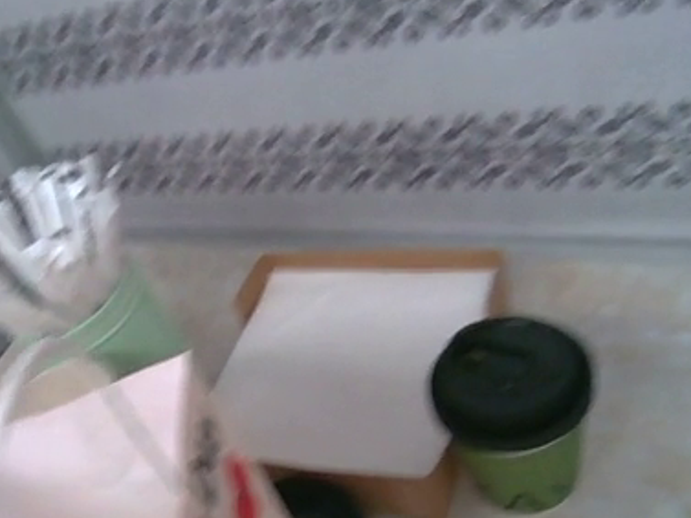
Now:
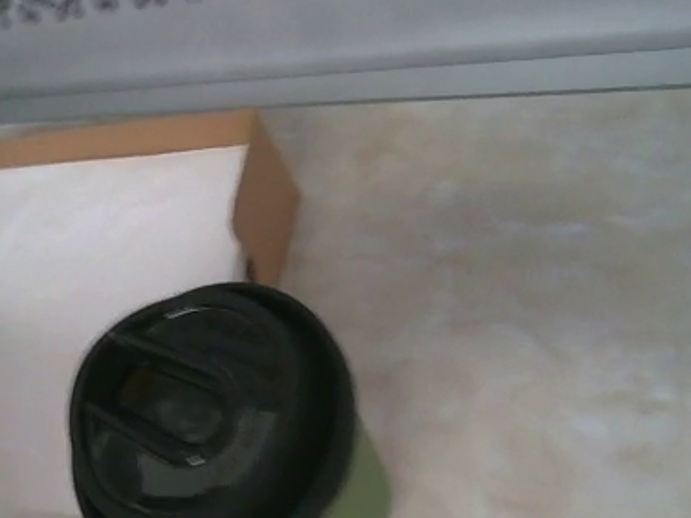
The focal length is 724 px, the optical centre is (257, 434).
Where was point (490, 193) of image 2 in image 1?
[638, 314]
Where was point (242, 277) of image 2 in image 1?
hidden
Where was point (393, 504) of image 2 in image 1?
[575, 478]
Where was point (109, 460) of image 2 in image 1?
[463, 386]
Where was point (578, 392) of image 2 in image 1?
out of view
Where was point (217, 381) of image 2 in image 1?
[527, 352]
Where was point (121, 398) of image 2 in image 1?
[467, 360]
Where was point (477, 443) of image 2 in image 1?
[631, 448]
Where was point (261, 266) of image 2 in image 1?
hidden
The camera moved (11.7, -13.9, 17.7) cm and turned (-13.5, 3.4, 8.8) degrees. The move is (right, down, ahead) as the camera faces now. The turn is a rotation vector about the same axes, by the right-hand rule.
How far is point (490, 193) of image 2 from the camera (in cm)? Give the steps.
In image 1: (638, 314)
Lens distortion: small
Corrected for the turn = (638, 314) rotated by (13.5, -3.4, -8.8) degrees = (575, 76)
Shift in y = 76 - 193 = -117 px
Pixels from centre = 76 - 434 = -358 px
Depth = (focal length * move down - pixels from centre * move ahead) / shift = (724 * (-13.9) - (-358) * 17.7) / (-117) = (-10063.6 - (-6336.6)) / (-117) = -3727 / (-117) = 31.9 cm
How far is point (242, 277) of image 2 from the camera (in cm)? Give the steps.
In image 1: hidden, so can't triangulate
Depth: about 31.7 cm
